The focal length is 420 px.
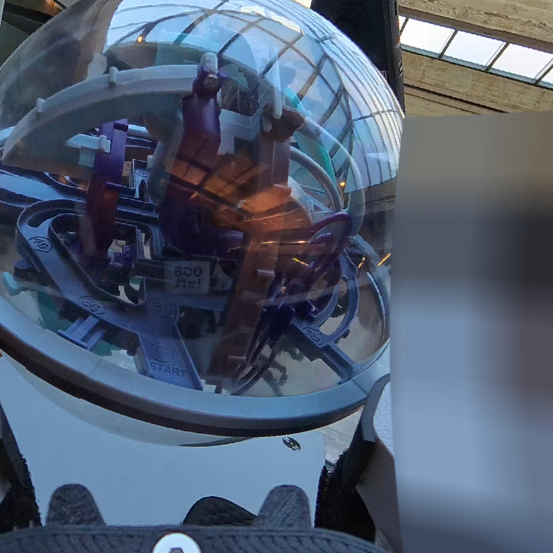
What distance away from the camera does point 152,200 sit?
0.10 metres

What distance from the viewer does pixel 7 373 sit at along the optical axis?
24.39 inches

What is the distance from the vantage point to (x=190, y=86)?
3.95 inches

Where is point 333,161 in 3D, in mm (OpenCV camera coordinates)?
(13, -30, 112)

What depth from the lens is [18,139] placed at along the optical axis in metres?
0.10

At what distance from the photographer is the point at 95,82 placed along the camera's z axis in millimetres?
97

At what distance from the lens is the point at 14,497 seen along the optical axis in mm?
68

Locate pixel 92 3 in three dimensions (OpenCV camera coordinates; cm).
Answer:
(-5.3, -7.9, 11.1)

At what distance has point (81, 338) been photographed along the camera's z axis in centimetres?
8.7

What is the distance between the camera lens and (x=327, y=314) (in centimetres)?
11.0

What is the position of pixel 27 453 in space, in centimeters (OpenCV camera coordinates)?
(-33.0, 23.5, 50.5)

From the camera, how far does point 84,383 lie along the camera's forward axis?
0.268ft
